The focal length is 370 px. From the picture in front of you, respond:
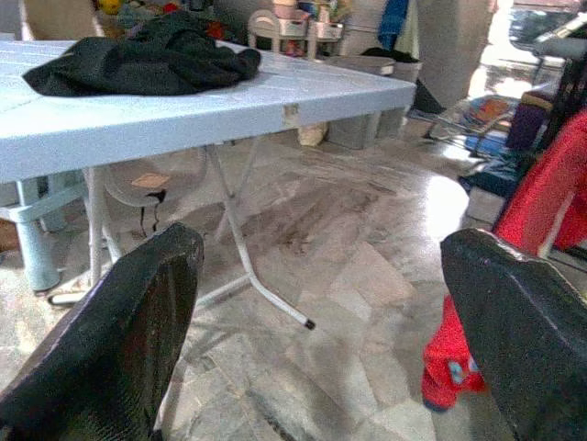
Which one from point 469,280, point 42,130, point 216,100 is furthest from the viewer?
point 216,100

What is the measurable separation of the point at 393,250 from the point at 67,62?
124.3 cm

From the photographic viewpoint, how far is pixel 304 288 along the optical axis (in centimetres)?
123.6

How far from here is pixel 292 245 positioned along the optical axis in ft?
4.664

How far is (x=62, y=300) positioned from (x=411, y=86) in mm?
1074

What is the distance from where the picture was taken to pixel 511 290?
2.74 inches

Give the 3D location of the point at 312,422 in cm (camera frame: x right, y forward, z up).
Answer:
(4.3, 88.0, -48.8)

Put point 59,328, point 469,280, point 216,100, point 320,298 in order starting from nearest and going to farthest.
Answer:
point 59,328 → point 469,280 → point 216,100 → point 320,298

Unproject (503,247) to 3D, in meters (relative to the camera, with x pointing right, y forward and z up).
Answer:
(0.046, 0.081, -0.007)

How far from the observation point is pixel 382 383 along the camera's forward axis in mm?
968

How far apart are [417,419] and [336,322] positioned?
1.096ft

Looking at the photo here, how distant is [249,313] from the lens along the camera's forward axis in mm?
1125

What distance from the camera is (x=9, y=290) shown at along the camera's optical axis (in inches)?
42.97

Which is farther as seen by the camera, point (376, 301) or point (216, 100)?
point (376, 301)

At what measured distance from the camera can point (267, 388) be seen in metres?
0.938

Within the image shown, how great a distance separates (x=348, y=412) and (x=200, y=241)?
0.948 m

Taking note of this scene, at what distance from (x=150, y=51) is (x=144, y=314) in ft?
1.601

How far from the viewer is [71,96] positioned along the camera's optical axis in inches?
16.95

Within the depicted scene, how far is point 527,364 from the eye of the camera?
67 mm

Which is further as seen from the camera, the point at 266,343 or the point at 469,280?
the point at 266,343

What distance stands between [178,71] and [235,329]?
794 mm

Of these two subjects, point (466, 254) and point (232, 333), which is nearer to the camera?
point (466, 254)

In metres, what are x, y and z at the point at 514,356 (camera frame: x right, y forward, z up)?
(0.042, 0.071, -0.027)
